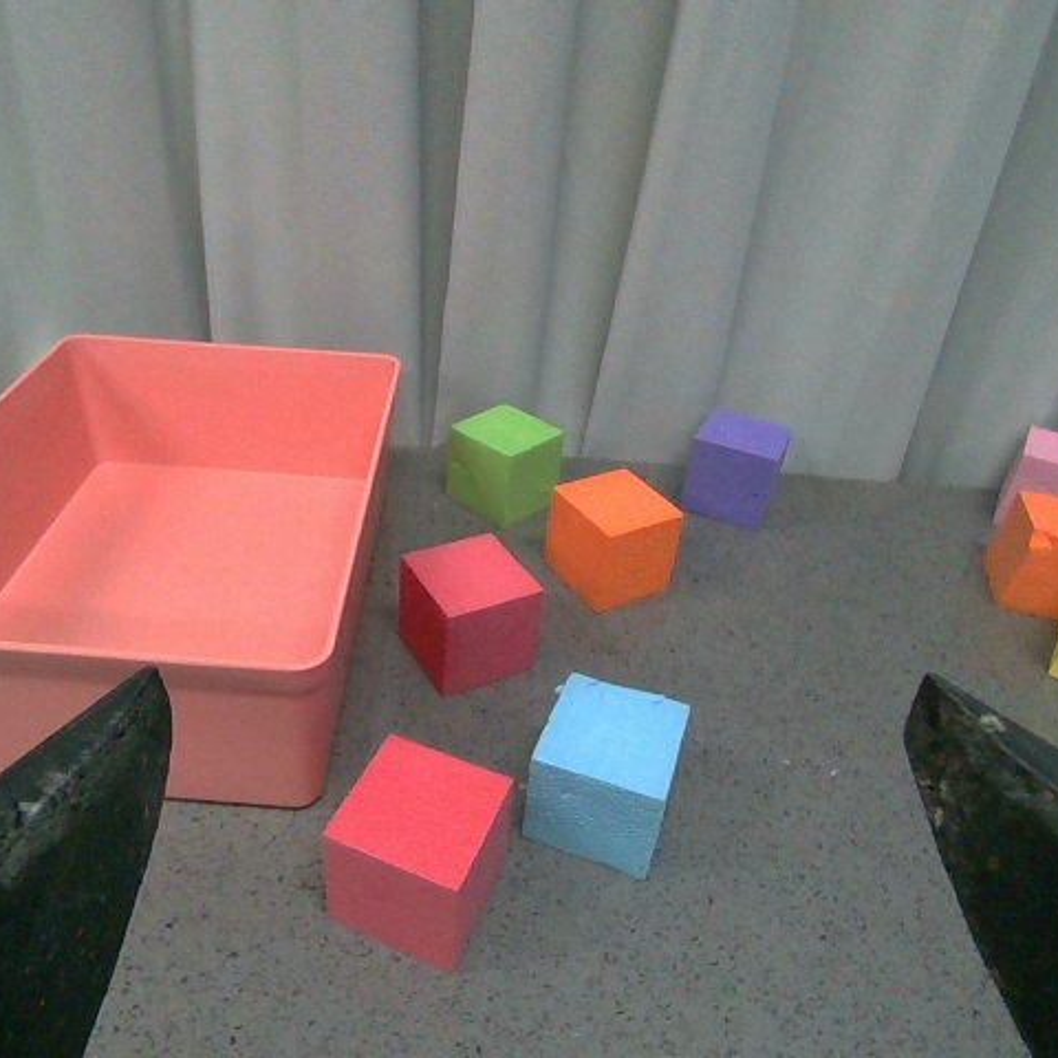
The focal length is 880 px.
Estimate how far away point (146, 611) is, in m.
0.533
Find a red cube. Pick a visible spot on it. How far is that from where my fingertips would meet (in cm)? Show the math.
Where the fingertips would meet: at (539, 702), depth: about 10.2 cm
Red cube: at (468, 600), depth: about 47.0 cm
Forward = object depth - fingertip depth = 47.0 - 10.2 = 36.8 cm
Right of the fingertips: about -0.1 cm
Down from the fingertips: about 1.3 cm
Straight-line distance = sqrt(forward^2 + right^2 + down^2) = sqrt(36.8^2 + (-0.1)^2 + 1.3^2) = 36.8 cm
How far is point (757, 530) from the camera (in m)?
0.653
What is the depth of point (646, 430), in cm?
71.2
